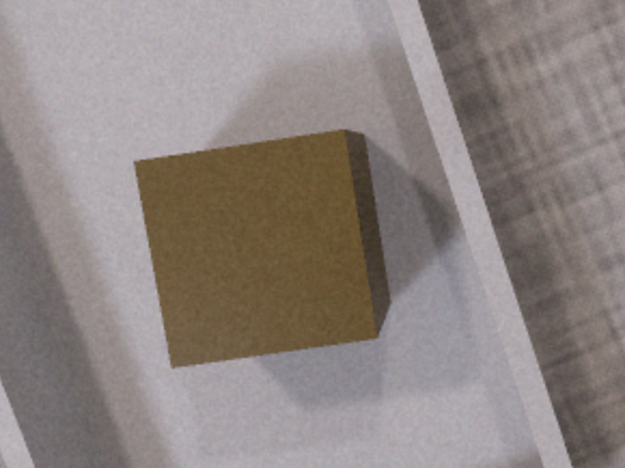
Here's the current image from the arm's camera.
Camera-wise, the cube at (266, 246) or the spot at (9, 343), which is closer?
The cube at (266, 246)
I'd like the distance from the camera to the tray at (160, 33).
Around 11.3in
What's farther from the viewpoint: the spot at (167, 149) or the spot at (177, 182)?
The spot at (167, 149)
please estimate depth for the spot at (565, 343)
Around 11.0in
